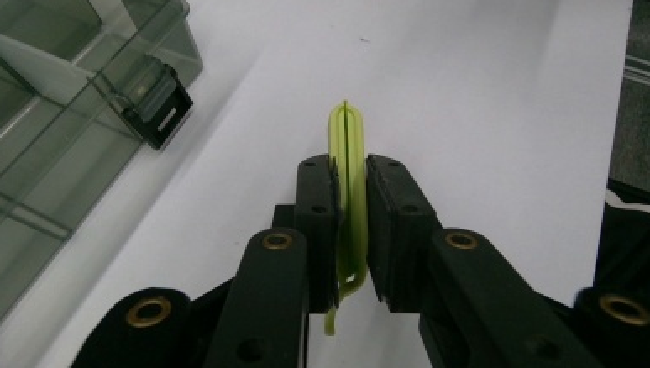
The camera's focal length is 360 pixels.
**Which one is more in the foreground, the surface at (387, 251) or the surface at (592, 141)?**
the surface at (387, 251)

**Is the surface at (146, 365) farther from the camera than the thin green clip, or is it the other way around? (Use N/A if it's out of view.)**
the thin green clip

